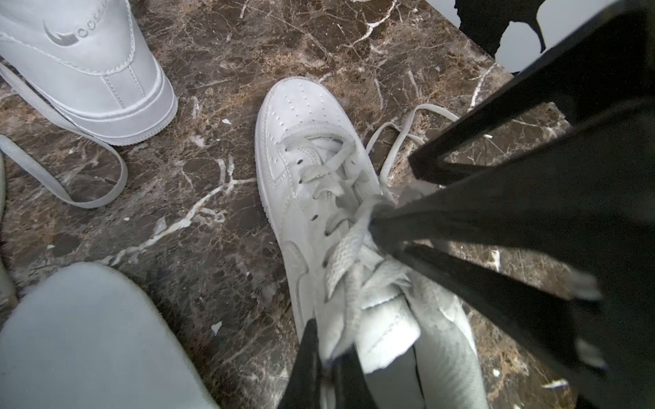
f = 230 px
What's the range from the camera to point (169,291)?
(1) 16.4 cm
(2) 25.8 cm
(1)
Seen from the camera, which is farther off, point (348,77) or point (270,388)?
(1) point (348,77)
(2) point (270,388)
(1)
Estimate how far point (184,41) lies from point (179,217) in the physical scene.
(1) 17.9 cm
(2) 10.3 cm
(1)
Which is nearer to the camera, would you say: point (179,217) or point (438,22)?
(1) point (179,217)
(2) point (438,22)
(1)
